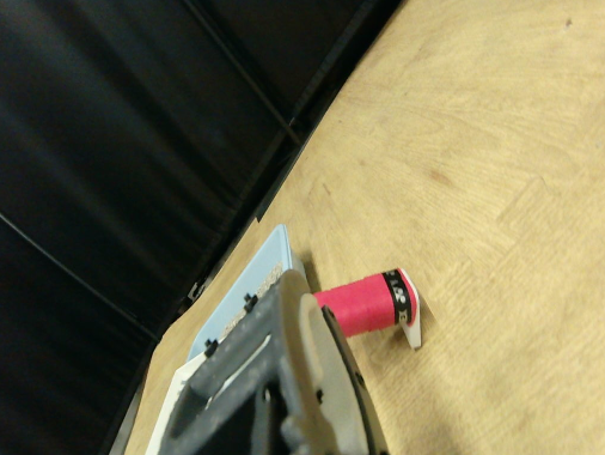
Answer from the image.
- How far from the camera would you say the spot at pixel (x=246, y=40) is?
[A] 0.21m [B] 0.35m [C] 0.58m [D] 0.13m
- C
- I wonder if the spot at pixel (x=410, y=234) is further away from the camera than the spot at pixel (x=550, y=328).
[A] Yes [B] No
- A
- The spot at pixel (x=574, y=254) and the spot at pixel (x=487, y=60): which is further from the camera?
[A] the spot at pixel (x=574, y=254) [B] the spot at pixel (x=487, y=60)
- B
- I'd like the distance from the camera to the spot at pixel (x=12, y=72).
[A] 0.52m [B] 1.71m [C] 0.94m
- A
- What's the distance to the spot at pixel (x=79, y=38) from the camera position?
[A] 0.53m [B] 0.26m [C] 1.10m
- A
- Determine the distance from the spot at pixel (x=574, y=254) to the spot at pixel (x=410, y=234).
[A] 0.11m [B] 0.17m
- A
- Give me the direct distance from the spot at pixel (x=12, y=72) to the spot at pixel (x=487, y=60).
[A] 1.16m [B] 0.39m [C] 0.22m [D] 0.67m
- D
